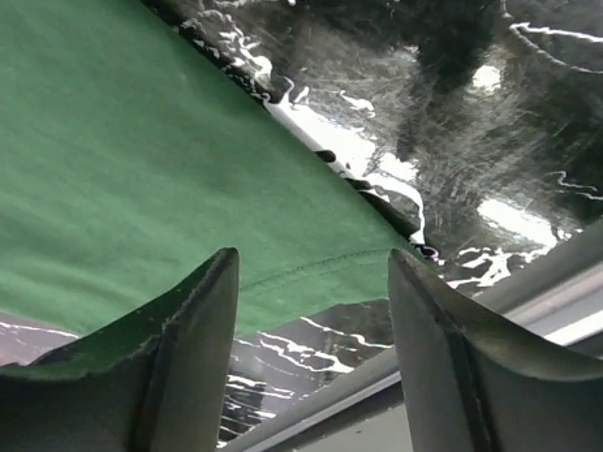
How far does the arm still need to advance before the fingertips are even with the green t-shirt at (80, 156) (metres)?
0.037
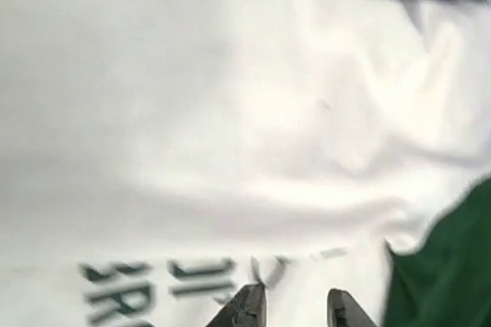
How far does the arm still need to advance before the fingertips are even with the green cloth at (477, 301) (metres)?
0.133
